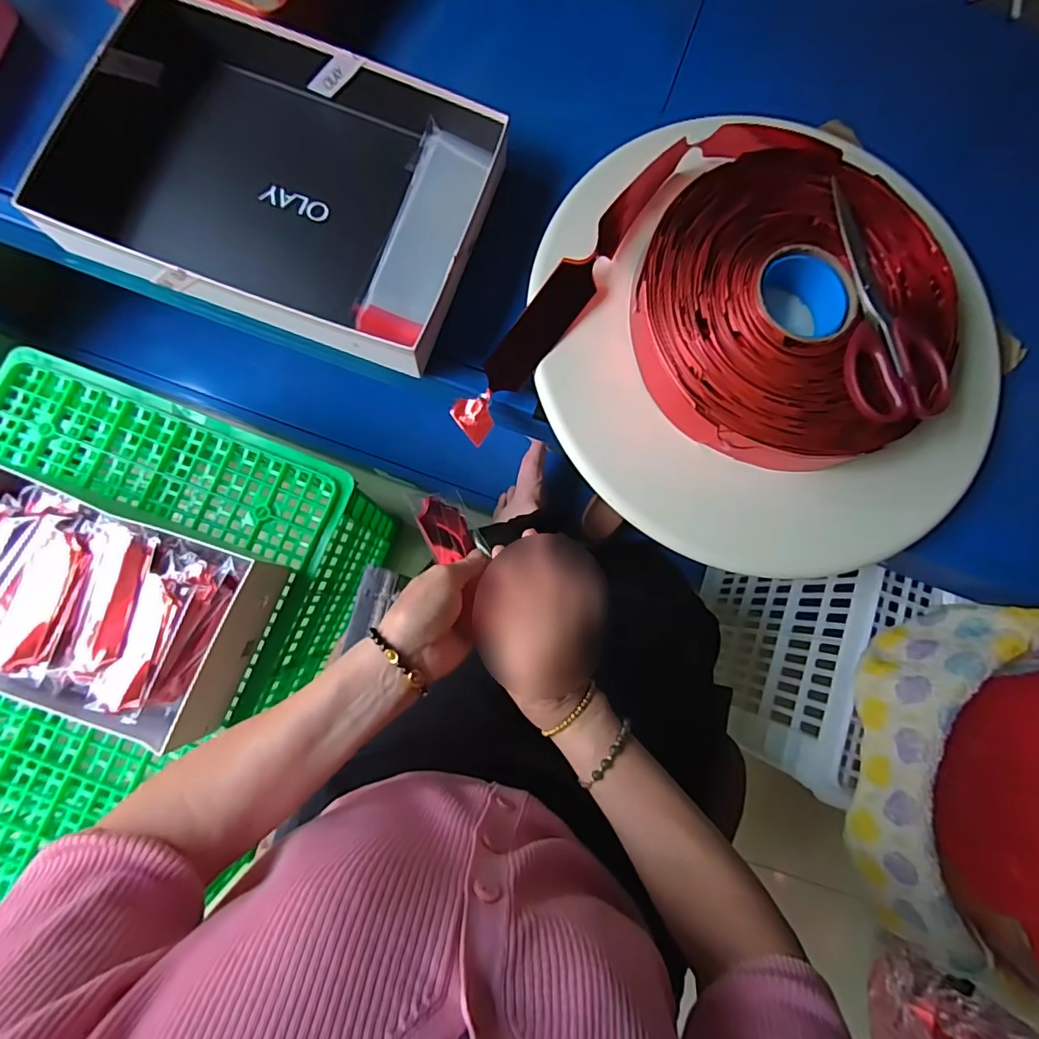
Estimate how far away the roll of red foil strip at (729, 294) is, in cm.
41.1
